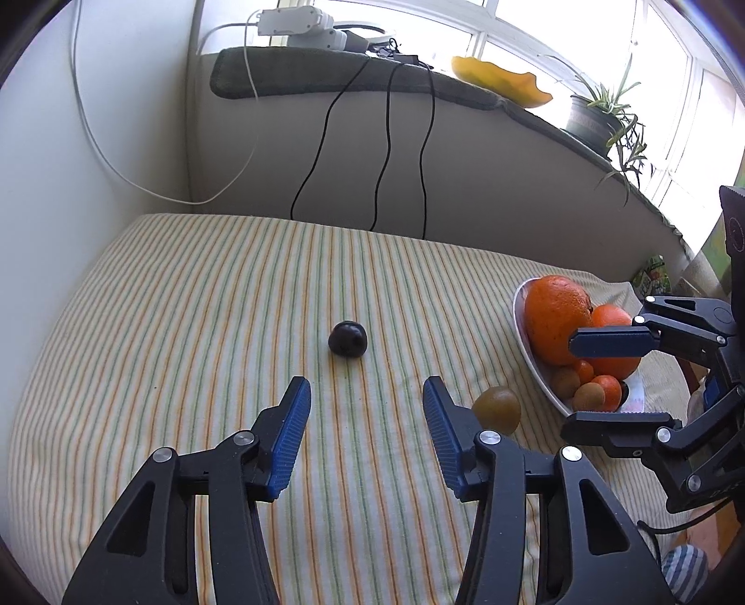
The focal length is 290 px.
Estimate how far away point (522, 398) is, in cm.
18.4
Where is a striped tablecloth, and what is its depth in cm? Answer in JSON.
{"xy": [186, 326], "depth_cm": 16.8}
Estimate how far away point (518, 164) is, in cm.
38.7
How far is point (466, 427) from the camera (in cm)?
8.1
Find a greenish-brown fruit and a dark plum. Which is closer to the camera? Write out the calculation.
Greenish-brown fruit: pixel (497, 411), depth ≈ 14.7 cm
Dark plum: pixel (348, 339), depth ≈ 17.3 cm
Depths: 14.7 < 17.3
Closer: greenish-brown fruit
